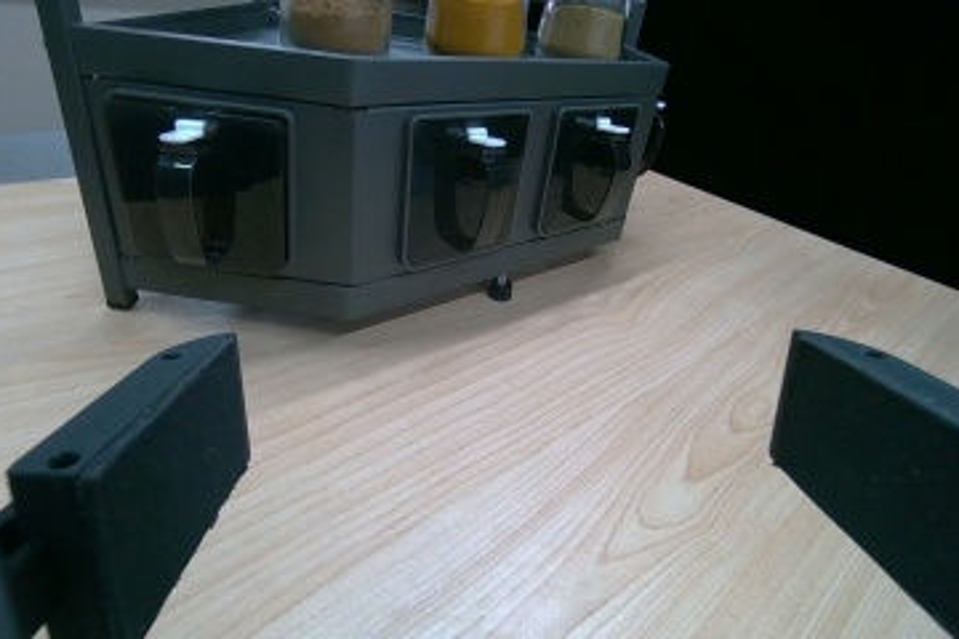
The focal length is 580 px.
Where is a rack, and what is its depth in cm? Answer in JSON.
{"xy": [360, 171], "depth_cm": 27.7}
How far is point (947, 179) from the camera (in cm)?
70.6
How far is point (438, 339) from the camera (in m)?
0.358
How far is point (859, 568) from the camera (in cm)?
24.8
